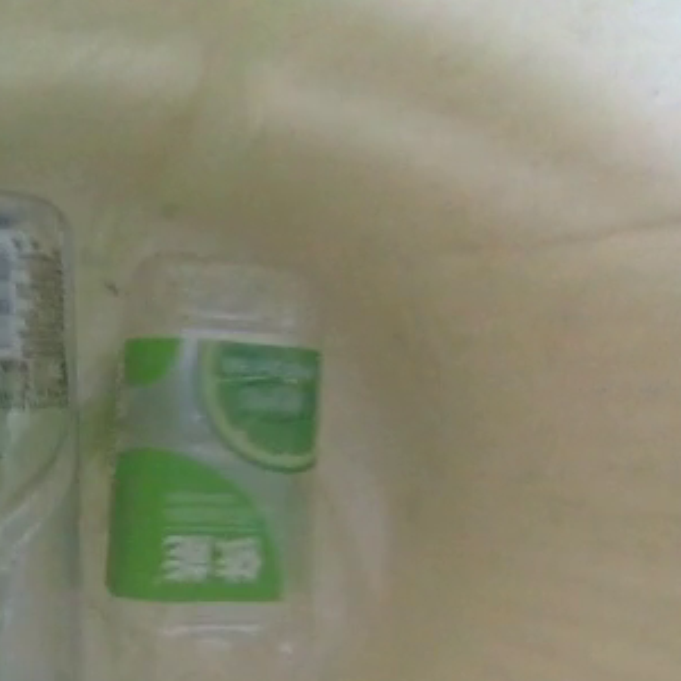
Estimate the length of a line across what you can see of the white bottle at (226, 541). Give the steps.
Real span: about 5.8 cm
Edge pixels: (111, 537), (310, 545)
Span in pixels = sqrt((310 - 111)^2 + (545 - 537)^2) = 199 px
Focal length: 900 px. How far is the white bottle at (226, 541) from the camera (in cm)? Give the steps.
Depth = focal length * real span / span in pixels = 900 * 5.8 / 199 = 26.2 cm
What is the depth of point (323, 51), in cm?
18.1
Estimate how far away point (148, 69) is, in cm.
19.4
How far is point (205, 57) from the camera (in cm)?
19.0
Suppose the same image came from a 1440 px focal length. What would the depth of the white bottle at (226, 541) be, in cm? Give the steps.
Depth = focal length * real span / span in pixels = 1440 * 5.8 / 199 = 42.0 cm
